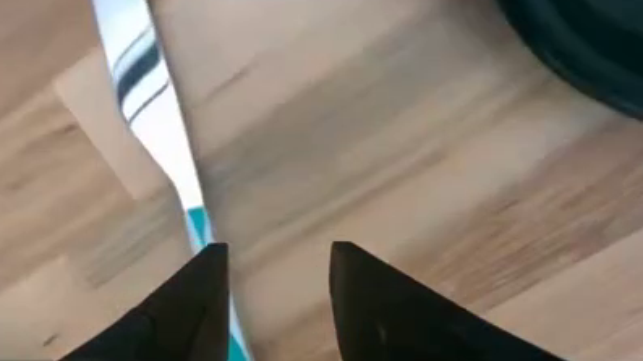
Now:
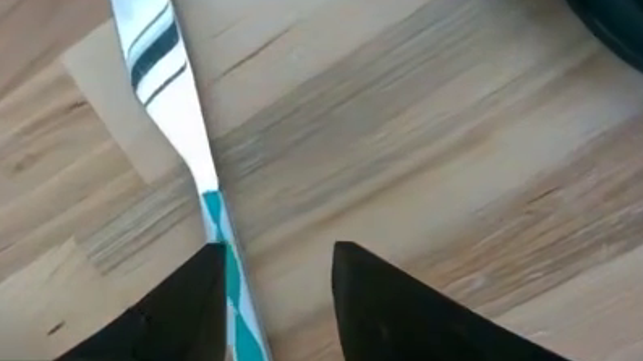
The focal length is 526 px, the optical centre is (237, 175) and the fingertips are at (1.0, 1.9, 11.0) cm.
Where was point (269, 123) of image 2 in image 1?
[250, 143]
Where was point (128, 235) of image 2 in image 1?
[118, 250]
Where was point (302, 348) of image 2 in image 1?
[284, 355]
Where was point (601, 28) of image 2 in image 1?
[549, 57]
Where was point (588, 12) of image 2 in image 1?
[536, 42]
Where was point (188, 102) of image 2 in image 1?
[172, 122]
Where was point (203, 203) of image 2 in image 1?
[188, 219]
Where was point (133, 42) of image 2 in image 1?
[118, 60]
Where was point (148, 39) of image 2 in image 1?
[131, 57]
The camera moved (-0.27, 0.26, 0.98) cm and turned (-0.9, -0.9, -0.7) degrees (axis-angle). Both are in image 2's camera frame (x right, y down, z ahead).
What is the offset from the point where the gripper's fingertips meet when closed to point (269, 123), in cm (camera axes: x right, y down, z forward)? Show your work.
Same point in image 1: (250, 143)
Lens distortion: small
Corrected for the turn = (250, 143) rotated by (0.9, 0.9, 0.7) degrees = (259, 135)
Shift in y = 135 - 123 = 12 px
Pixels from centre = 135 - 175 = -40 px
Depth = (focal length * move down - pixels from centre * move ahead) / shift = (526 * 0.26 - (-40) * 0.98) / 12 = (136.76 - (-39.2)) / 12 = 175.96 / 12 = 14.7 cm
Right of the camera = (x - centre x) * depth / focal length = (269 - 237) * 14.7 / 526 = 0.9 cm
Down from the camera = (y - centre y) * depth / focal length = (123 - 175) * 14.7 / 526 = -1.5 cm
From the fingertips = (right, down, depth) - fingertips = (0.9, -1.5, 14.7) - (1.0, 1.9, 11.0) = (-0.1, -3.4, 3.7) cm
Is that point where the fingertips would close? no
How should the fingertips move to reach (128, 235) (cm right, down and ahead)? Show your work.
Same point in image 1: (118, 250)
Lens distortion: small
Corrected for the turn = (118, 250) rotated by (0.9, 0.9, 0.7) degrees = (126, 240)
Shift in y = 240 - 235 = 5 px, too small to triangulate
Depth by eye ~ 15.7 cm
Right of the camera = (x - centre x) * depth / focal length = (128 - 237) * 15.7 / 526 = -3.3 cm
Down from the camera = (y - centre y) * depth / focal length = (235 - 175) * 15.7 / 526 = 1.8 cm
From the fingertips = (right, down, depth) - fingertips = (-3.3, 1.8, 15.7) - (1.0, 1.9, 11.0) = (-4.3, -0.1, 4.7) cm
Is that point where the fingertips would close? no
